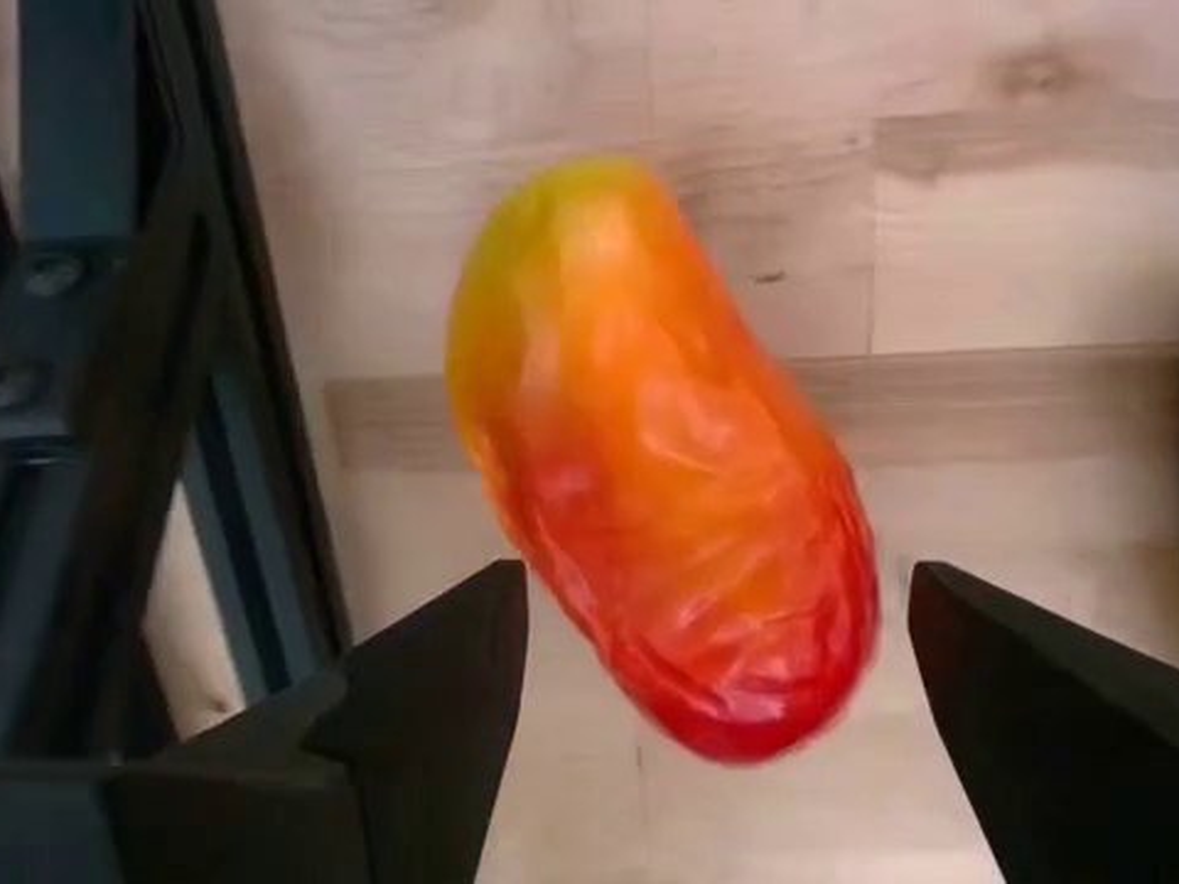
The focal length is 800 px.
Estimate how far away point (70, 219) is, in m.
0.133
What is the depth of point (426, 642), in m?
0.076
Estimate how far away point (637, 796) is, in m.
0.240
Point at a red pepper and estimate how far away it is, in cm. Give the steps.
Pixel: (659, 492)
Opposite edges: (491, 217), (826, 722)
Apparent span = sqrt((826 - 491)**2 + (722 - 217)**2) = 606 px
Physical span ~ 10.6 cm
Distance = focal length * physical span / apparent span = 800 * 10.6 / 606 = 14.0 cm
